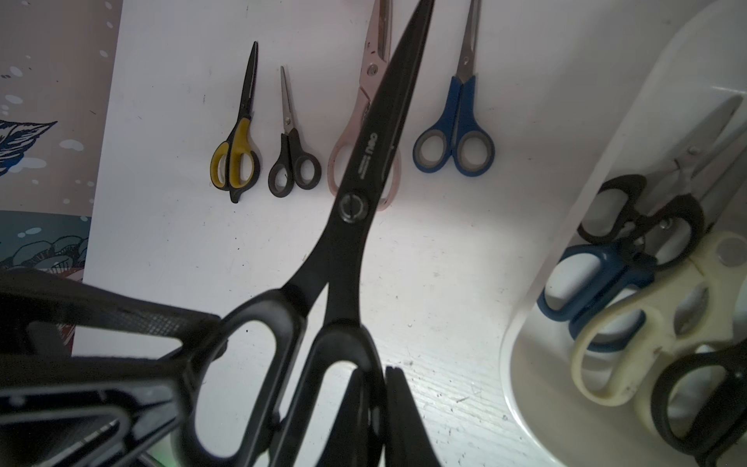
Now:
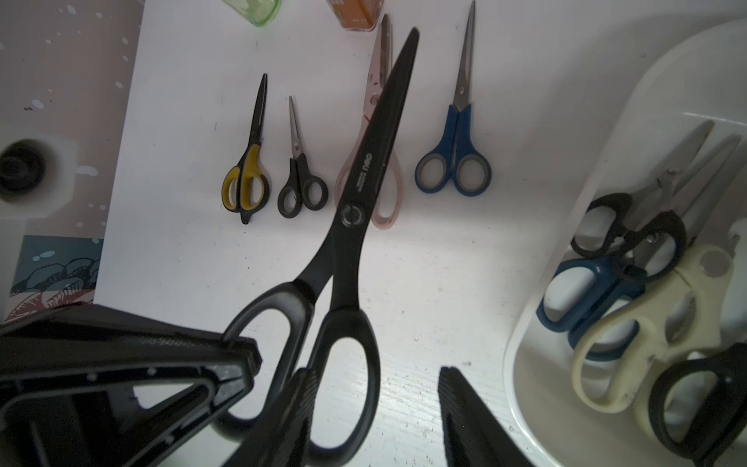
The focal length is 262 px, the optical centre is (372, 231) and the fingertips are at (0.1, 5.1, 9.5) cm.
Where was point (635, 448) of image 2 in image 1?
[634, 443]
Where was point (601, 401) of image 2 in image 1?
[601, 394]
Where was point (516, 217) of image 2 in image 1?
[519, 200]
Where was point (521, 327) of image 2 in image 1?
[520, 316]
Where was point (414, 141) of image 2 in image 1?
[413, 115]
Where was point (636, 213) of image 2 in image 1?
[650, 197]
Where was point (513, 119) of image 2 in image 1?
[520, 93]
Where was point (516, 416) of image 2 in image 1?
[510, 406]
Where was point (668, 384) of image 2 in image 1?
[674, 378]
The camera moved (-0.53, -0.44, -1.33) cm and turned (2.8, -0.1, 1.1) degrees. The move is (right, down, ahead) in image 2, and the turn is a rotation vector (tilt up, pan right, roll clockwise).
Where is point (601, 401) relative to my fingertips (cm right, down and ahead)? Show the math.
In image 1: (601, 394)
Lens distortion: small, but non-square pixels can throw off triangulation
Estimated depth ~ 17.5 cm
Right of the camera ~ 15.4 cm
Down from the camera ~ 10.6 cm
From the fingertips = (right, down, depth) - fingertips = (15.4, 10.6, 17.5) - (0.1, 5.1, 9.5) = (15.3, 5.5, 8.0) cm
Between the fingers? no
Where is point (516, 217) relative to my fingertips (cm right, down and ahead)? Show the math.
In image 1: (519, 200)
Lens distortion: small
With the camera's turn undone = (519, 200) rotated by (-2.8, 0.1, -1.1) degrees = (518, 210)
Parallax in y = 210 - 217 = -7 px, too small to triangulate
Estimated depth ~ 21.8 cm
Right of the camera = (x - centre x) * depth / focal length = (516 - 372) * 21.8 / 262 = 12.0 cm
Down from the camera = (y - centre y) * depth / focal length = (217 - 231) * 21.8 / 262 = -1.2 cm
From the fingertips = (right, down, depth) - fingertips = (12.0, -1.2, 21.8) - (0.1, 5.1, 9.5) = (11.9, -6.3, 12.3) cm
Between the fingers? no
